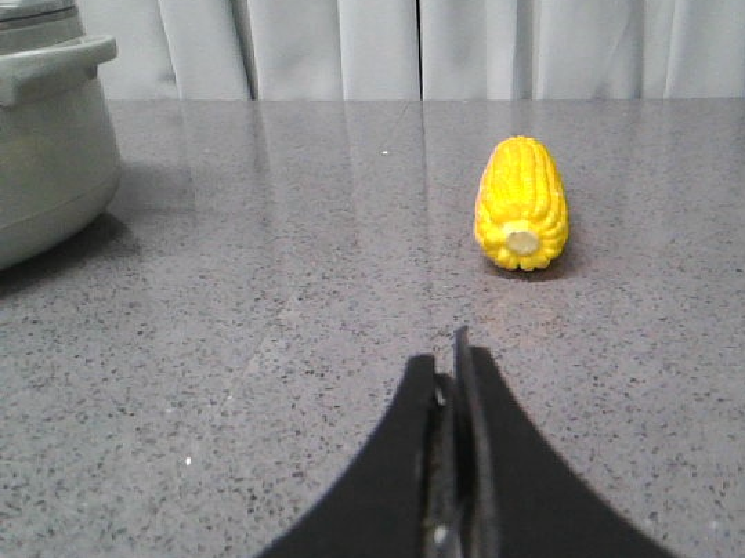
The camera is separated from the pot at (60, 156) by 380 millimeters.
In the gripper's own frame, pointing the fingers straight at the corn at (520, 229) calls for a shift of 38 millimeters to the right and 58 millimeters down.
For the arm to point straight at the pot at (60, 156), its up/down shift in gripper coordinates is 31 millimeters down.
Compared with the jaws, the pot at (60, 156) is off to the left.
